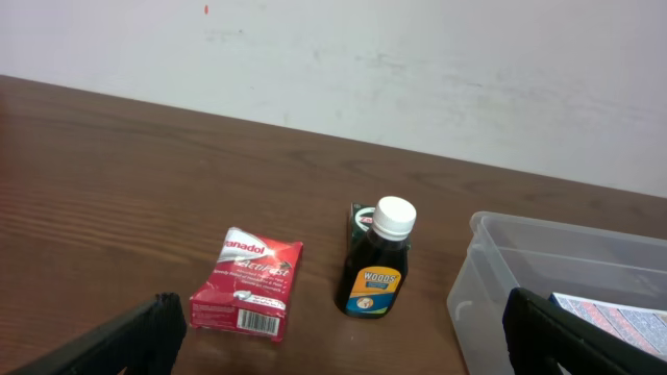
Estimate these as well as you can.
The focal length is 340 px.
[request] How wide is the white cap, so I know how far to open the claw in centimetres?
[reply] 2.9cm
[request] Width across the dark bottle, please. Answer in centimetres.
[reply] 4.7cm
[request] i wonder if the red-and-white Panadol box is wider than 3.8cm
[reply] yep
[request] Please tell me the depth of the red-and-white Panadol box as seen from the camera. Answer in centimetres.
[reply] 24.5cm
[request] Please tell me the depth of the dark bottle as seen from the camera. Answer in centimetres.
[reply] 25.9cm
